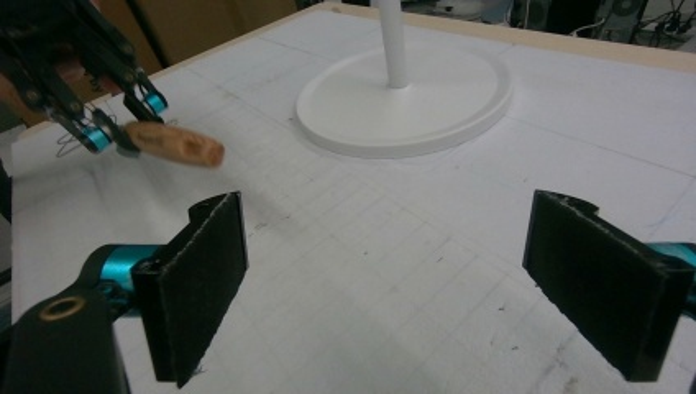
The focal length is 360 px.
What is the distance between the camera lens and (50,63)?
0.817 feet

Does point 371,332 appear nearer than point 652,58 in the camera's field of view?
Yes

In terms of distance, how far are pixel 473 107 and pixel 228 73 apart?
349 mm

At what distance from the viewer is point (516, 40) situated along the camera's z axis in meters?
0.400

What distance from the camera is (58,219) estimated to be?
12.34 inches

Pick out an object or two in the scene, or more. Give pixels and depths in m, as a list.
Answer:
- handle (176, 146): 0.228 m

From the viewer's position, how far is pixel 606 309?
7.4cm

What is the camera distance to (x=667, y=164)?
0.737ft

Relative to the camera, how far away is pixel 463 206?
0.233 metres

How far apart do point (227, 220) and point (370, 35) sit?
0.472 meters

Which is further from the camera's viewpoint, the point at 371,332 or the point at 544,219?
the point at 371,332

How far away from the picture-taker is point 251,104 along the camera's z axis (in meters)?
0.408

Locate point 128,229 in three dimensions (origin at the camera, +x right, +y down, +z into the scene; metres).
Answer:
(-0.175, 0.026, 0.283)

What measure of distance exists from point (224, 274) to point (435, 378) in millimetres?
120

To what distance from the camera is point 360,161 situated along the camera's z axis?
289mm

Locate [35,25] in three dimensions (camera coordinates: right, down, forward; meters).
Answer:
(-0.203, -0.111, 0.231)

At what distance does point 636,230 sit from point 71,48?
15.24 inches

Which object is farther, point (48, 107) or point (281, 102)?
point (281, 102)
